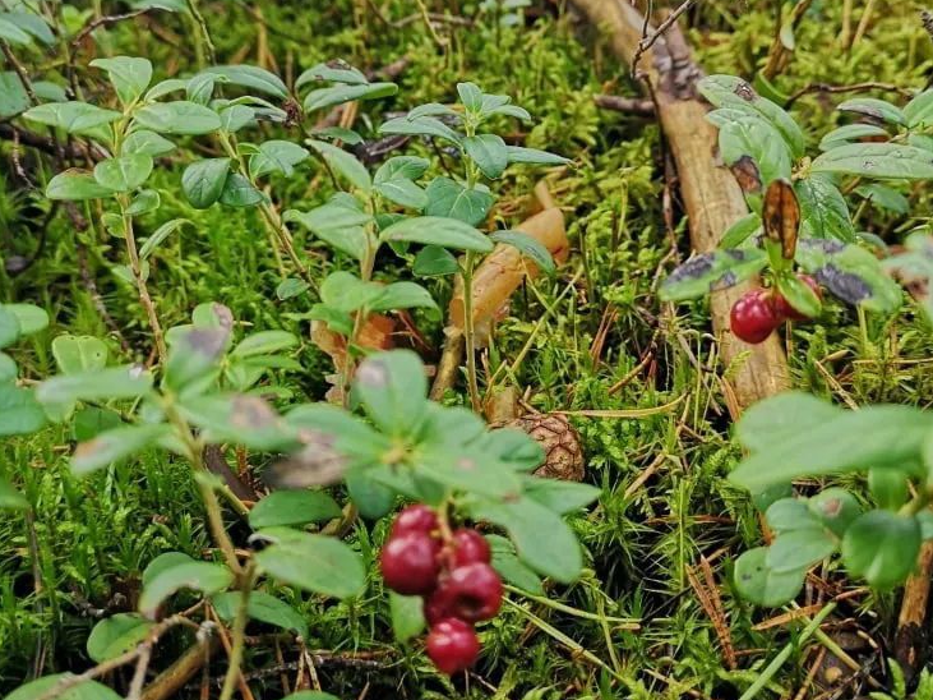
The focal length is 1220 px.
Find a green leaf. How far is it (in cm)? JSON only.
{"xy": [822, 438], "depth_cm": 15.4}
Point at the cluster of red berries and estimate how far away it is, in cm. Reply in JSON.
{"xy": [443, 583], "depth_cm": 16.7}
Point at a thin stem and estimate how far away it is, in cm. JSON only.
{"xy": [231, 661], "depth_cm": 17.1}
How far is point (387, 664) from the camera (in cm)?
21.5
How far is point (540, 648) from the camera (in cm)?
21.8
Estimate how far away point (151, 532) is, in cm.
23.6
